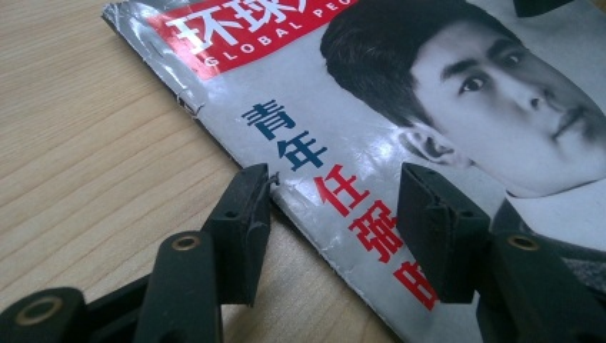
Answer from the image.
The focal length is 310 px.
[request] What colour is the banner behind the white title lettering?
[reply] Red
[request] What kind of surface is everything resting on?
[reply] It is a light wooden surface with visible grain.
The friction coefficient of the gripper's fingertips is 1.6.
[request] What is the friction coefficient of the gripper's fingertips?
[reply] 1.6
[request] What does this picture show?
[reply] A magazine with a black-and-white portrait of a person and Chinese text on its cover lies on a wooden surface, with a dark gripper's jaws in the foreground.
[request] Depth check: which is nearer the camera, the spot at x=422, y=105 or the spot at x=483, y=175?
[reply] the spot at x=483, y=175
